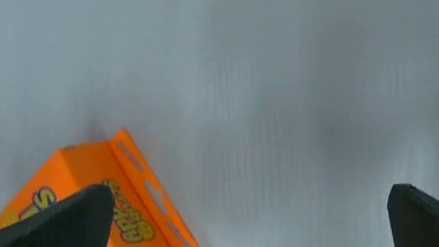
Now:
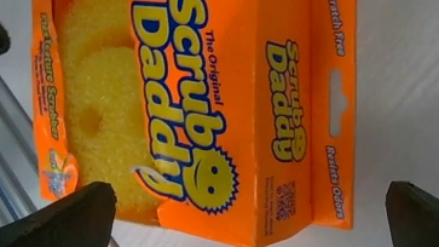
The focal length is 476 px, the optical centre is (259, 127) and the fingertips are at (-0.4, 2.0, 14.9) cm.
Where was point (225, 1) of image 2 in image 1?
[58, 181]
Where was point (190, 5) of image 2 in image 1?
[44, 195]
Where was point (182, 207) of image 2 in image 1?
out of view
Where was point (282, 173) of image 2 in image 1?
out of view
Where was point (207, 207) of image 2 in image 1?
out of view
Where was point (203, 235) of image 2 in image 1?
out of view
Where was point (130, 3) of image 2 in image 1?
[17, 216]
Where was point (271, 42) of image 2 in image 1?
[91, 185]
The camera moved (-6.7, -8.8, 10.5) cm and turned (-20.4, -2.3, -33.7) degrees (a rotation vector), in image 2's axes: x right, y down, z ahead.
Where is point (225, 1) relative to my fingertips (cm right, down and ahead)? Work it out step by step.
Same point in image 1: (58, 181)
Lens distortion: small
With the camera's turn undone = (58, 181) rotated by (20.4, 2.3, 33.7) degrees = (121, -104)
Shift in y = -104 - 1 = -105 px
Pixels from centre = -104 - 127 = -231 px
Depth = (focal length * move down - pixels from centre * move ahead) / shift = (476 * (-8.8) - (-231) * 10.5) / (-105) = (-4188.8 - (-2425.5)) / (-105) = -1763.3 / (-105) = 16.8 cm
Right of the camera = (x - centre x) * depth / focal length = (225 - 259) * 16.8 / 476 = -1.2 cm
Down from the camera = (y - centre y) * depth / focal length = (1 - 127) * 16.8 / 476 = -4.4 cm
From the fingertips = (right, down, depth) - fingertips = (-1.2, -4.4, 16.8) - (-0.4, 2.0, 14.9) = (-0.8, -6.4, 1.9) cm
Is that point where the fingertips would close? no
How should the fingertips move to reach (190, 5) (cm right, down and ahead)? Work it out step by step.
Same point in image 1: (44, 195)
Lens distortion: small
With the camera's turn undone = (44, 195) rotated by (20.4, 2.3, 33.7) degrees = (102, -99)
Shift in y = -99 - 5 = -104 px
Pixels from centre = -99 - 127 = -226 px
Depth = (focal length * move down - pixels from centre * move ahead) / shift = (476 * (-8.8) - (-226) * 10.5) / (-104) = (-4188.8 - (-2373)) / (-104) = -1815.8 / (-104) = 17.5 cm
Right of the camera = (x - centre x) * depth / focal length = (190 - 259) * 17.5 / 476 = -2.5 cm
Down from the camera = (y - centre y) * depth / focal length = (5 - 127) * 17.5 / 476 = -4.5 cm
From the fingertips = (right, down, depth) - fingertips = (-2.5, -4.5, 17.5) - (-0.4, 2.0, 14.9) = (-2.1, -6.5, 2.6) cm
Is that point where the fingertips would close? no
